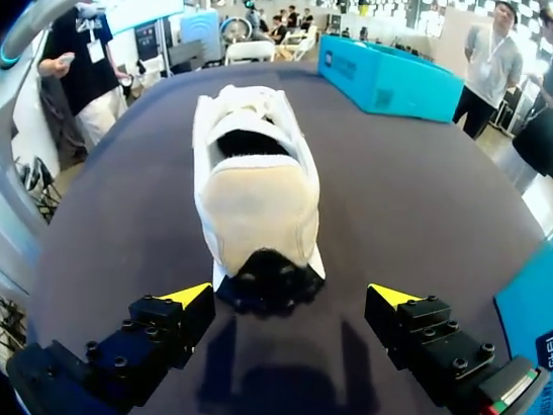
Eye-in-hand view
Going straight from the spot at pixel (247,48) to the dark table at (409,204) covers 191.5 centimetres.
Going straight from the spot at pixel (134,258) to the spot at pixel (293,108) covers 37.5 centimetres.
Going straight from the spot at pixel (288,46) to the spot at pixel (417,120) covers 255.4 centimetres.
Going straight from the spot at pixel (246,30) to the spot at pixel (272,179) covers 345.7 centimetres.
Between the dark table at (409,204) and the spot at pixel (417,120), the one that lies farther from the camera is the spot at pixel (417,120).
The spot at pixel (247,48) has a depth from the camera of 146.9 centimetres.
